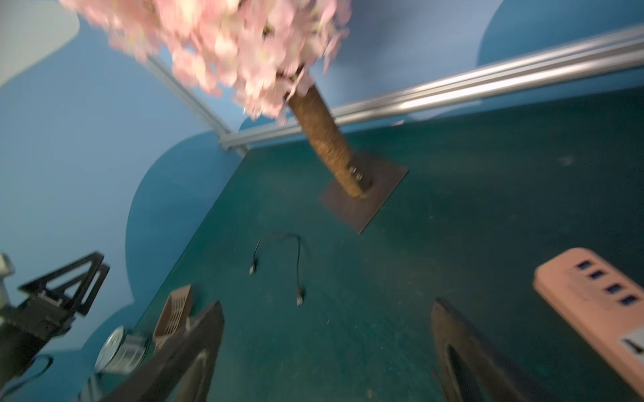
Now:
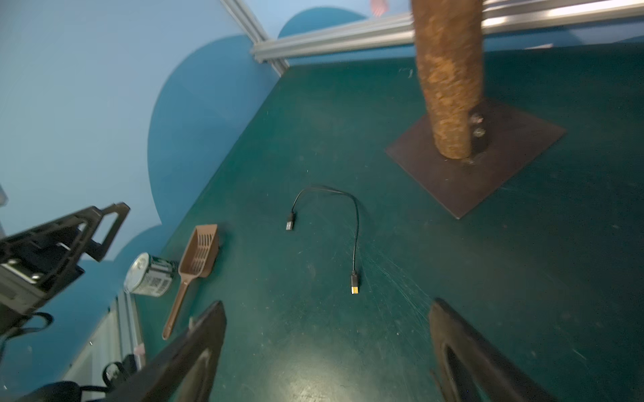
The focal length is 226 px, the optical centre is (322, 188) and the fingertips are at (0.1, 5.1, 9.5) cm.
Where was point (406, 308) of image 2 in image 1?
[332, 302]
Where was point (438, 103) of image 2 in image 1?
[328, 163]
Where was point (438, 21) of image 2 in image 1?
[308, 125]
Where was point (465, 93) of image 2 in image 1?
[339, 156]
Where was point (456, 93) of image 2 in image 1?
[334, 157]
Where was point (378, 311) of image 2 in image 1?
[315, 311]
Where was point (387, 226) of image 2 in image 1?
[319, 250]
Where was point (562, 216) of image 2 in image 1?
[409, 218]
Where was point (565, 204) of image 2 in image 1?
[410, 210]
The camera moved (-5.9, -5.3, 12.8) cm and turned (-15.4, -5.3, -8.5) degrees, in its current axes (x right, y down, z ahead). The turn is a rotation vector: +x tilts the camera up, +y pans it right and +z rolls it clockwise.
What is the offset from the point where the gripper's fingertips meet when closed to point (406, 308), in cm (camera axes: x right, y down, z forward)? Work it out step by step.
In image 1: (332, 302)
Lens distortion: small
With the camera's turn undone = (332, 302) rotated by (15.4, 5.3, 8.5) degrees = (340, 236)
Parallax in y = 236 - 308 = -72 px
Pixels from centre = 236 - 188 = 48 px
Depth = (focal length * move down - pixels from centre * move ahead) / parallax = (226 * (-5.3) - 48 * 12.8) / (-72) = (-1197.8 - 614.4) / (-72) = -1812.2 / (-72) = 25.2 cm
Right of the camera ≈ 9.4 cm
Down from the camera ≈ 12.5 cm
Offset = (right, down, depth) - fingertips = (9.4, 12.5, 25.2) - (0.1, 5.1, 9.5) = (9.3, 7.4, 15.7) cm
Between the fingers? no
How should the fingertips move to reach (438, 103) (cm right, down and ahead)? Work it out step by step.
In image 1: (328, 163)
Lens distortion: small
With the camera's turn undone = (328, 163) rotated by (15.4, 5.3, 8.5) degrees = (359, 101)
Parallax in x = 359 - 438 = -79 px
Pixels from centre = 359 - 322 = 37 px
Depth = (focal length * move right - pixels from centre * move ahead) / parallax = (226 * (-5.9) - 37 * 12.8) / (-79) = (-1333.4 - 473.6) / (-79) = -1807 / (-79) = 22.9 cm
Right of the camera ≈ 11.8 cm
Down from the camera ≈ -8.0 cm
Offset = (right, down, depth) - fingertips = (11.8, -8.0, 22.9) - (0.1, 5.1, 9.5) = (11.7, -13.1, 13.4) cm
Between the fingers? no
